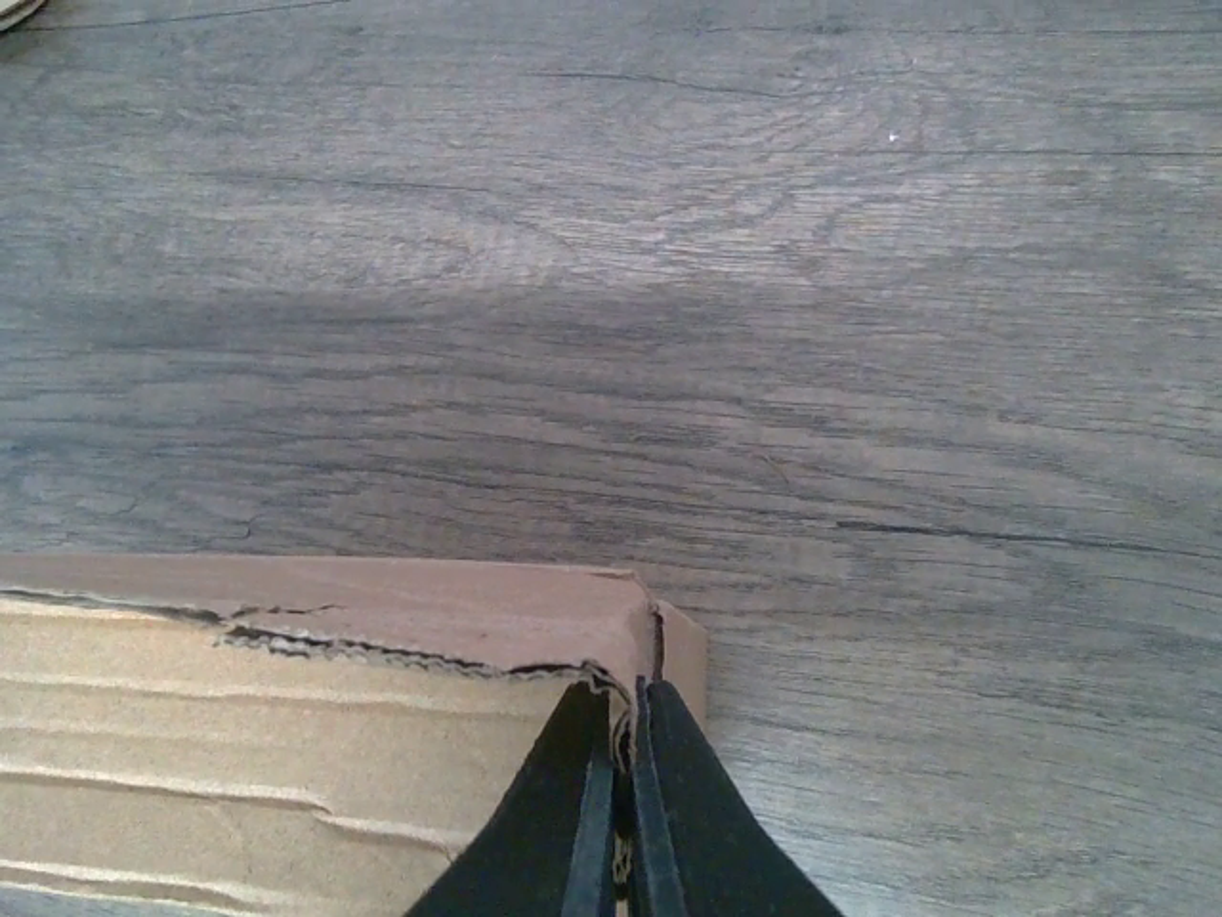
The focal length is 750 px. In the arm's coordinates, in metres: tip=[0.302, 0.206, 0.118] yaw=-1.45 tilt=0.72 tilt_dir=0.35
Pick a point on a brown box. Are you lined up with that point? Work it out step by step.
Brown box: at (239, 734)
Where the gripper would land if lowered straight down: (619, 727)
Offset right in the image ≈ -0.076 m
Offset up in the image ≈ -0.006 m
Image right, in the arm's axes = (cos(yaw), sin(yaw)) = (cos(-1.45), sin(-1.45)) = (0.121, -0.993)
Image up, in the arm's axes = (-sin(yaw), cos(yaw)) = (0.993, 0.121)
Move = offset right × image right + offset up × image up = -0.076 × (0.121, -0.993) + (-0.006) × (0.993, 0.121) = (-0.015, 0.075) m
New position = tip + move = (0.302, 0.206) + (-0.015, 0.075) = (0.287, 0.281) m
Length of the move = √((-0.015)² + 0.075²) = 0.076 m
Lined up (within 0.02 m)? 0.076 ≥ 0.02, so no
